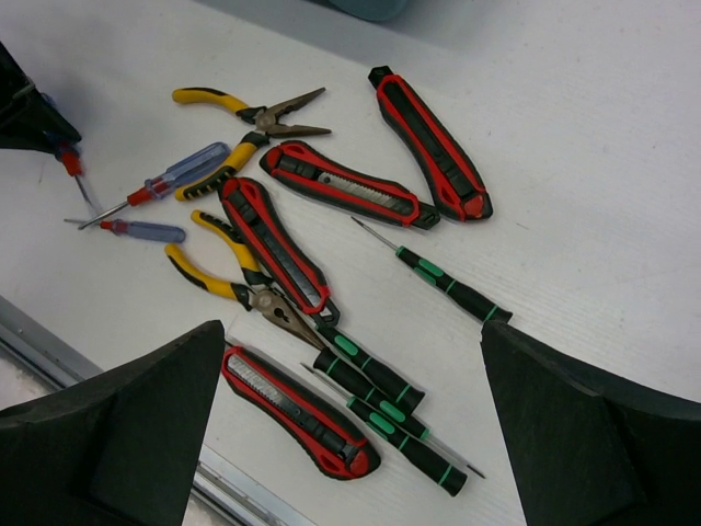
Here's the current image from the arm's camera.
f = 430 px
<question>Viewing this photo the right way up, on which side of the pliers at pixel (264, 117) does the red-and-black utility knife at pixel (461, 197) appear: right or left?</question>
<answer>Right</answer>
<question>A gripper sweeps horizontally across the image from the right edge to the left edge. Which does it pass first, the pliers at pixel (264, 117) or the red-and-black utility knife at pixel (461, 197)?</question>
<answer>The red-and-black utility knife</answer>
